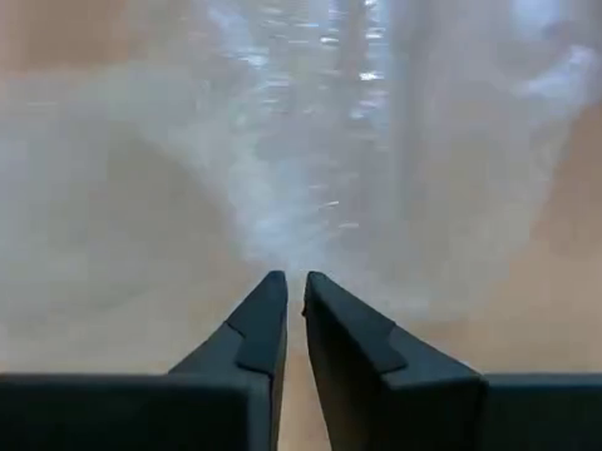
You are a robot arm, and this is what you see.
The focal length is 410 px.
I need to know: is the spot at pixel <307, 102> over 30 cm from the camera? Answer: no
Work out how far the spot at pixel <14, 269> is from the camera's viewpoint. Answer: It's 18.4 cm away.
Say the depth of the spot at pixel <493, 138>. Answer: Approximately 19.0 cm.
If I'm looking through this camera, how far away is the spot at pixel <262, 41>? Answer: It's 19.1 cm away.
